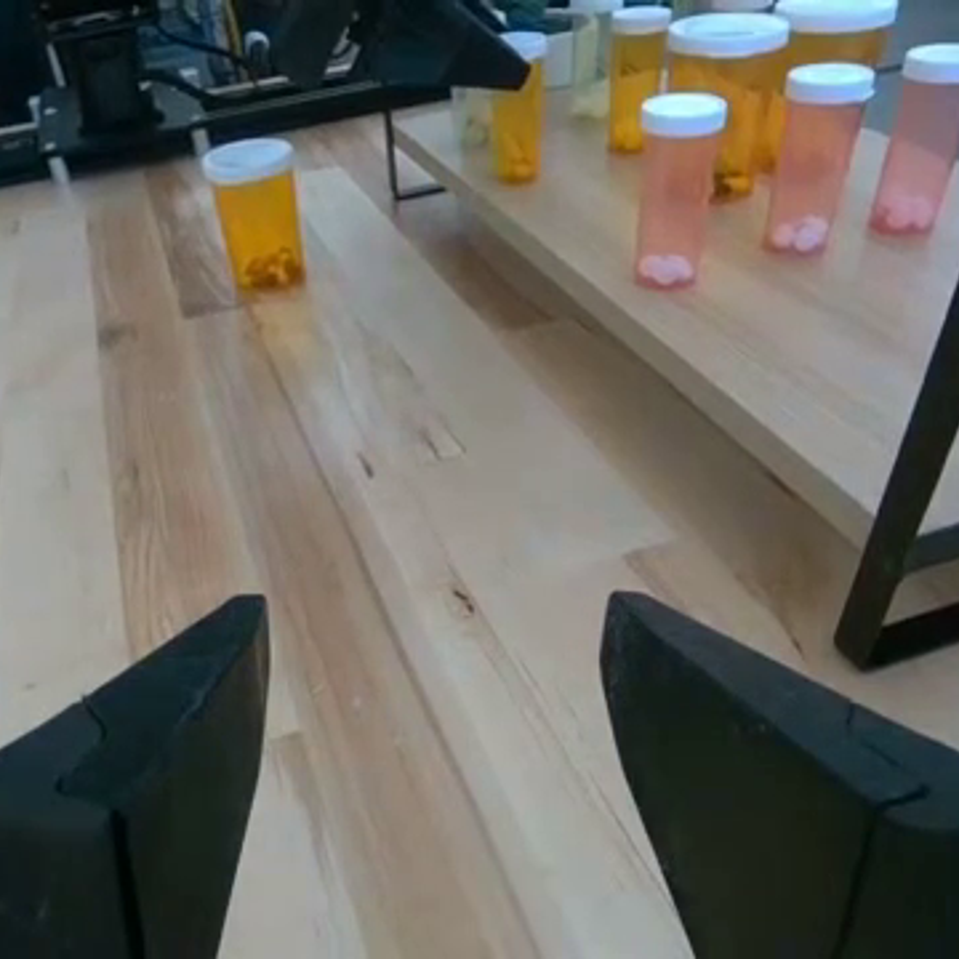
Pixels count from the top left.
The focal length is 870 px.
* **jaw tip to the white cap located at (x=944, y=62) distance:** 311 mm
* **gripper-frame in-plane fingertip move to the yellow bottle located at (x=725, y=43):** Right by 127 mm and up by 98 mm
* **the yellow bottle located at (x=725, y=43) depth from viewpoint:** 326 mm
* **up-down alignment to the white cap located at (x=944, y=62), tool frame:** Up by 88 mm
